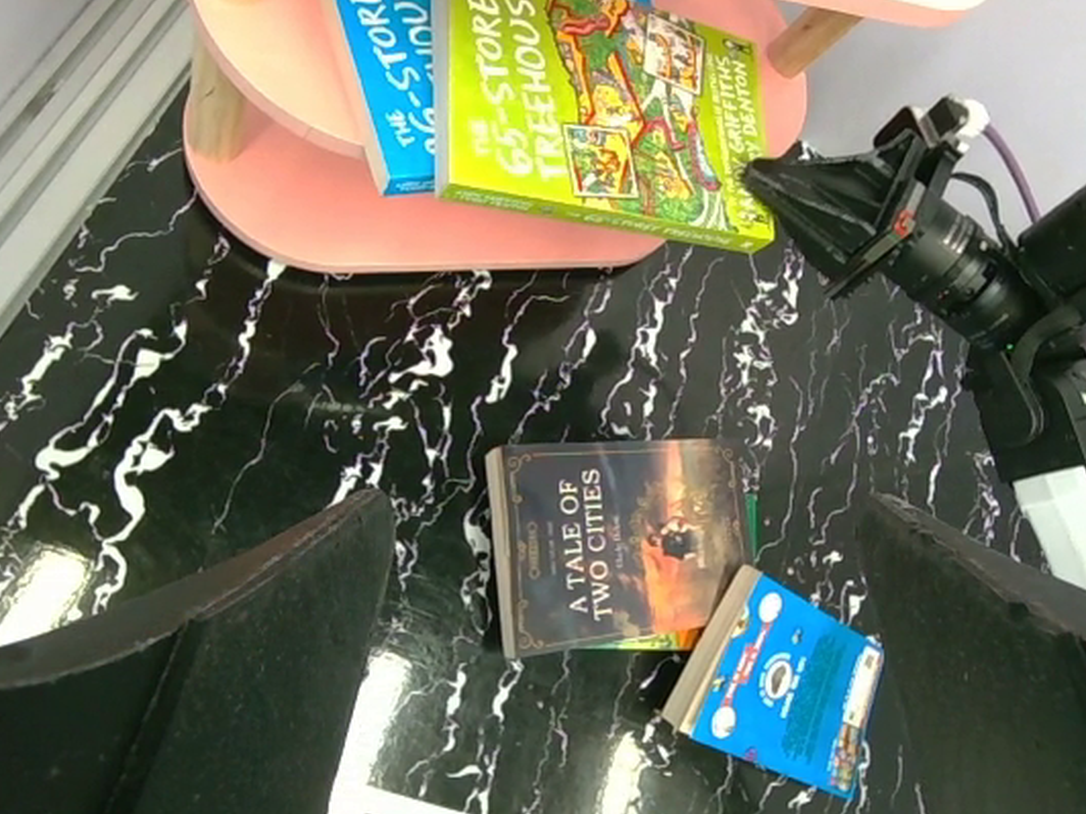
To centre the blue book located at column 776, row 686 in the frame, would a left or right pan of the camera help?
right
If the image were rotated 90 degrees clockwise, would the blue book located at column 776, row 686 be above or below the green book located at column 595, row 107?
below
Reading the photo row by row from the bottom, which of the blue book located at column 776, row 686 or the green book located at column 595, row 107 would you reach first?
the blue book
